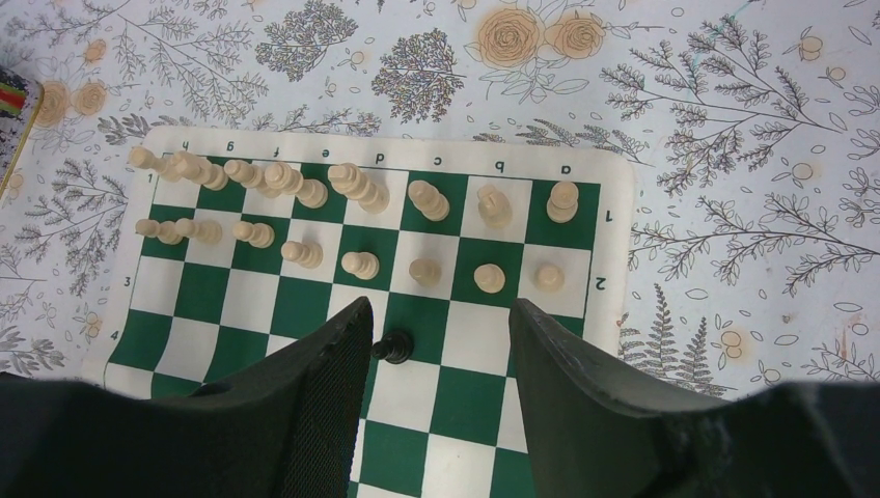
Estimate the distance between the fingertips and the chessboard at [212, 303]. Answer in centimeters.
20.8
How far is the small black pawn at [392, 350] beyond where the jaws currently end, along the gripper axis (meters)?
0.035
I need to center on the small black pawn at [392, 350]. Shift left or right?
left
